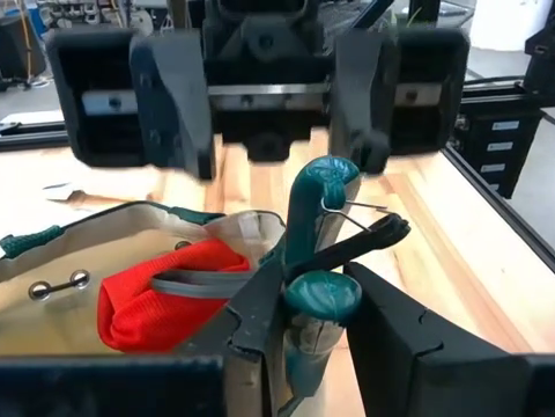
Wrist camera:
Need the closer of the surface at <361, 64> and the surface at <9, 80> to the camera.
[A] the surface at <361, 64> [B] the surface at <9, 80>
[A] the surface at <361, 64>
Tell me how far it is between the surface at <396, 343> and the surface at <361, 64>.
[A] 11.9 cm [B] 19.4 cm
[A] 11.9 cm
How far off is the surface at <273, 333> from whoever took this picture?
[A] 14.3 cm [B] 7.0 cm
[B] 7.0 cm
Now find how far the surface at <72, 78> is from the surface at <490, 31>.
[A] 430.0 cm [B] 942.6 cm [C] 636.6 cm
[A] 430.0 cm
